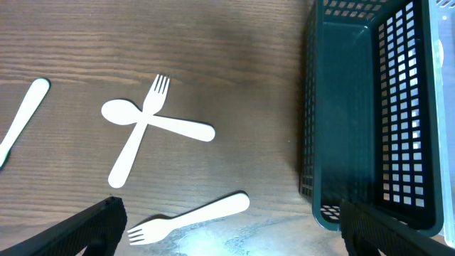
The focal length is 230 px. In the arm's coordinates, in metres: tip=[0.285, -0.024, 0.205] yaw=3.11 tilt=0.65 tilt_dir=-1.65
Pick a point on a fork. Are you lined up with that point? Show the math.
Fork: pixel (151, 232)
Where the gripper would land if lowered straight down: (221, 184)
Gap right in the image ≈ -0.089 m
Gap up in the image ≈ -0.060 m
Image right, in the arm's axes = (cos(yaw), sin(yaw)) = (cos(3.11), sin(3.11)) = (-1.000, 0.032)
Image up, in the arm's axes = (-sin(yaw), cos(yaw)) = (-0.032, -1.000)
Move = gap right × image right + gap up × image up = -0.089 × (-1.000, 0.032) + (-0.060) × (-0.032, -1.000) = (0.091, 0.057) m
New position = tip + move = (0.285, -0.024) + (0.091, 0.057) = (0.376, 0.033) m
Distance to move = √(0.091² + 0.057²) = 0.107 m
Lined up (within 0.02 m)? 0.107 ≥ 0.02, so no
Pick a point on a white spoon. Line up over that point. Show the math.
White spoon: pixel (40, 86)
Where the gripper would land if lowered straight down: (221, 184)
Gap right in the image ≈ -0.256 m
Gap up in the image ≈ 0.130 m
Image right, in the arm's axes = (cos(yaw), sin(yaw)) = (cos(3.11), sin(3.11)) = (-1.000, 0.032)
Image up, in the arm's axes = (-sin(yaw), cos(yaw)) = (-0.032, -1.000)
Move = gap right × image right + gap up × image up = -0.256 × (-1.000, 0.032) + 0.130 × (-0.032, -1.000) = (0.252, -0.138) m
New position = tip + move = (0.285, -0.024) + (0.252, -0.138) = (0.537, -0.162) m
Distance to move = √(0.252² + (-0.138)²) = 0.287 m
Lined up already (within 0.02 m)? 0.287 ≥ 0.02, so no
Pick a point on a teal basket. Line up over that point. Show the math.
Teal basket: pixel (370, 148)
Where the gripper would land if lowered straight down: (221, 184)
Gap right in the image ≈ 0.206 m
Gap up in the image ≈ 0.051 m
Image right, in the arm's axes = (cos(yaw), sin(yaw)) = (cos(3.11), sin(3.11)) = (-1.000, 0.032)
Image up, in the arm's axes = (-sin(yaw), cos(yaw)) = (-0.032, -1.000)
Move = gap right × image right + gap up × image up = 0.206 × (-1.000, 0.032) + 0.051 × (-0.032, -1.000) = (-0.208, -0.044) m
New position = tip + move = (0.285, -0.024) + (-0.208, -0.044) = (0.077, -0.068) m
Distance to move = √((-0.208)² + (-0.044)²) = 0.213 m
Lined up already (within 0.02 m)? 0.213 ≥ 0.02, so no
